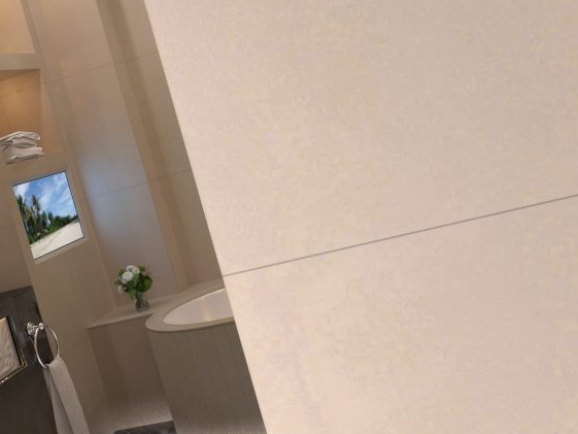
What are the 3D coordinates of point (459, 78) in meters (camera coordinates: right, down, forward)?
(0.16, -0.13, 0.85)

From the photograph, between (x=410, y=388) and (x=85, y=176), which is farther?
(x=85, y=176)

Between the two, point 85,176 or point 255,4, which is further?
point 85,176

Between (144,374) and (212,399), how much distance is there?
72cm

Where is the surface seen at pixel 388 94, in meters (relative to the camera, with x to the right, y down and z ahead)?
(0.09, -0.12, 0.86)

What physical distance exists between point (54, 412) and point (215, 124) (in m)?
3.29

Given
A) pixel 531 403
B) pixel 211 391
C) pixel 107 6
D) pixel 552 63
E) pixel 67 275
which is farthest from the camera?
pixel 107 6

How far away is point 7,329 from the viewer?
3762 mm

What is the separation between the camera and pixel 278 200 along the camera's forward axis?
35.5 inches

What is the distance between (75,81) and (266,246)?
3980 millimetres

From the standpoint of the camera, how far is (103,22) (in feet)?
15.1

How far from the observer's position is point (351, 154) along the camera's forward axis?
2.89ft

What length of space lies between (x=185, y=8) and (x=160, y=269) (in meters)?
3.93

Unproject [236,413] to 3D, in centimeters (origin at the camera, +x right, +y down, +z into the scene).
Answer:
(-22, 81, 381)

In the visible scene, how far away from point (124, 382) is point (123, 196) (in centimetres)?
96

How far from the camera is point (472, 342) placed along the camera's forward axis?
0.89 meters

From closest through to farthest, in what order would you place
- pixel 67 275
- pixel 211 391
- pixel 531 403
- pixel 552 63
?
pixel 552 63 → pixel 531 403 → pixel 211 391 → pixel 67 275

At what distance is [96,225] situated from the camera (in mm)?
4783

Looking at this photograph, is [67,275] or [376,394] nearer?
[376,394]

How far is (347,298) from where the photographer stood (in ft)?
2.97

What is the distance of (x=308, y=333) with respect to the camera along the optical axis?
920mm

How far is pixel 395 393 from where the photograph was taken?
912 millimetres

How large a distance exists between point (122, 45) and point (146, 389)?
1775 millimetres
